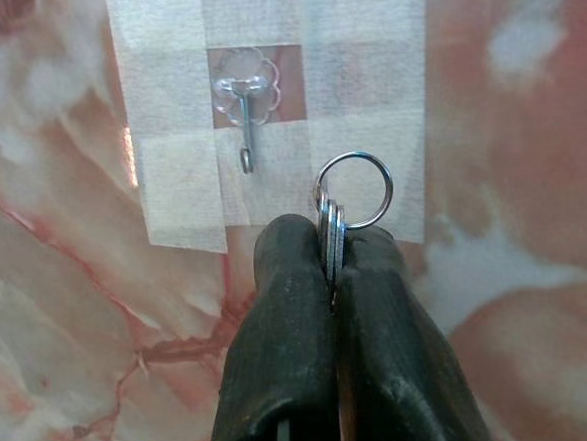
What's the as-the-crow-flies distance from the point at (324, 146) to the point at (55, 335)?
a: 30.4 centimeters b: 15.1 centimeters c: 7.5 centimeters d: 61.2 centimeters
b
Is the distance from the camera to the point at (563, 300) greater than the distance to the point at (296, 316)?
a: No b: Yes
b
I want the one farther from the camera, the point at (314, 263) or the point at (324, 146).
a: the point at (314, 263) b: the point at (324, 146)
b
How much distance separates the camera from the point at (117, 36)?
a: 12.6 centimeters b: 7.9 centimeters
a
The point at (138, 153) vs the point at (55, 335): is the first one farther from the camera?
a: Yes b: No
b
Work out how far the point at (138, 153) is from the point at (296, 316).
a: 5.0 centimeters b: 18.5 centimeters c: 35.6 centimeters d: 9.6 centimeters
d
